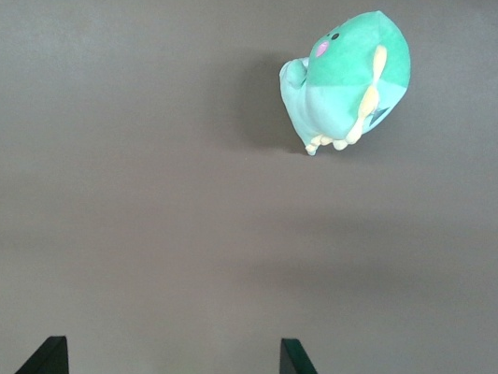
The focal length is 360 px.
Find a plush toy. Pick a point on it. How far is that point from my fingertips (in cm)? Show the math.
Where the fingertips would meet: pixel (177, 347), depth ≈ 16.4 cm
Plush toy: pixel (341, 92), depth ≈ 37.0 cm
Ahead = object depth − fingertip depth = 37.0 − 16.4 = 20.6 cm
Right of the fingertips ≈ 15.5 cm
Down from the fingertips ≈ -18.7 cm
Straight-line distance = √(ahead² + right² + down²) = √(20.6² + 15.5² + (-18.7)²) = 31.8 cm
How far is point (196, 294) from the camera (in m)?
0.620
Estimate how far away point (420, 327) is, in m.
0.622
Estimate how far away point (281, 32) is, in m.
0.510
